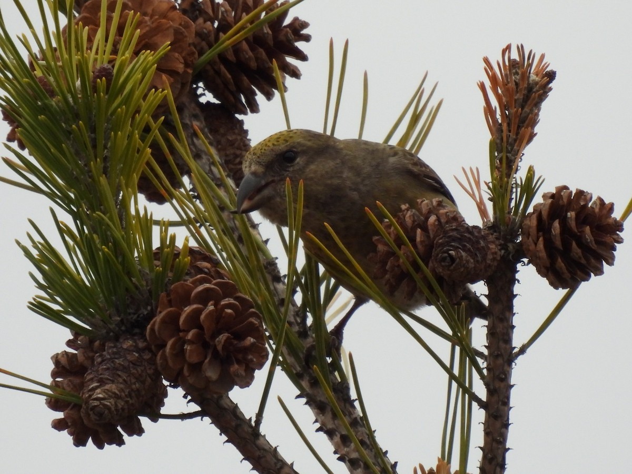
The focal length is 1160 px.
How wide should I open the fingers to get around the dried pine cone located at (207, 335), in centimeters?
4.6 cm.
